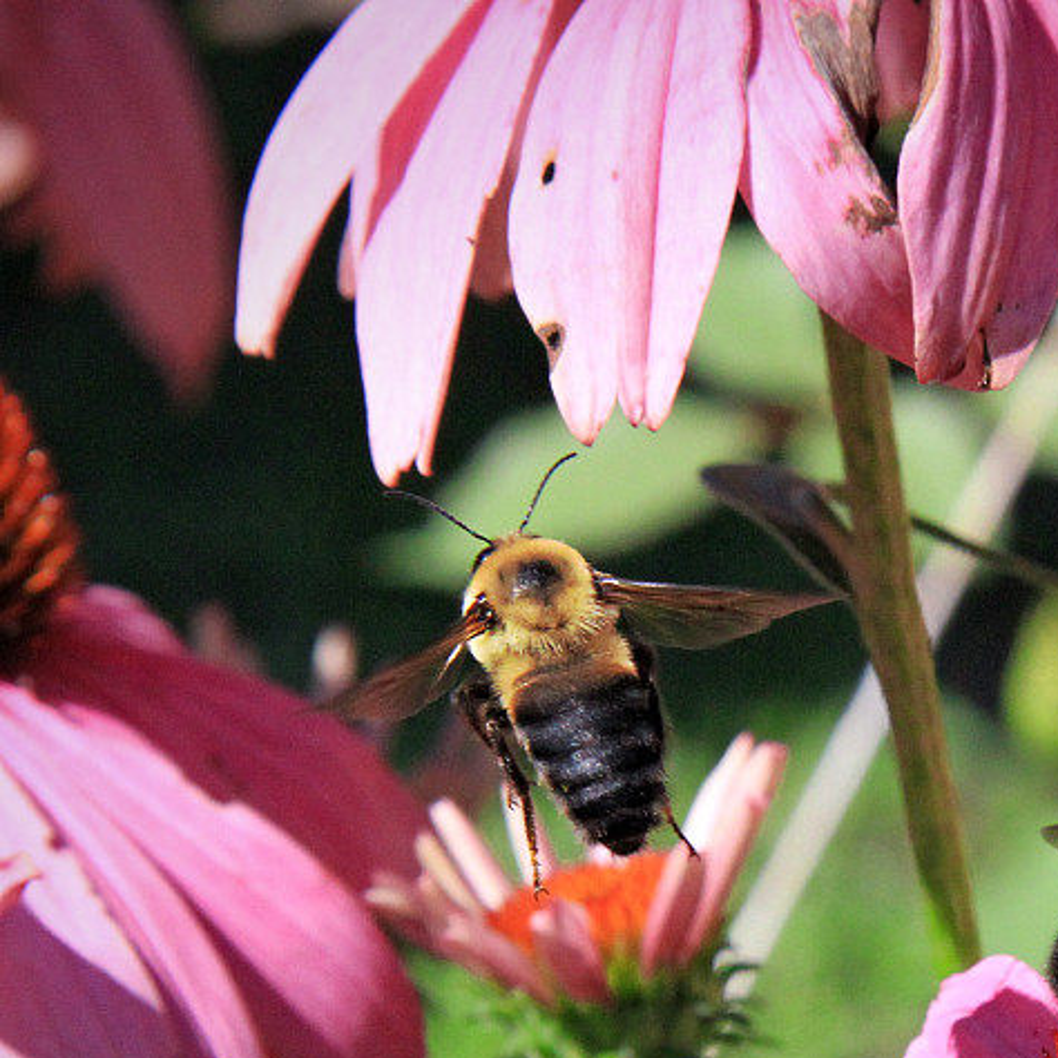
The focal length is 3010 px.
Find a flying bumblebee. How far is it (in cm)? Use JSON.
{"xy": [568, 675], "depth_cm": 24.5}
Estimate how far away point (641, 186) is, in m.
0.187
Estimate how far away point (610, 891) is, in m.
0.262
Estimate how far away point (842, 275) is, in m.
0.184
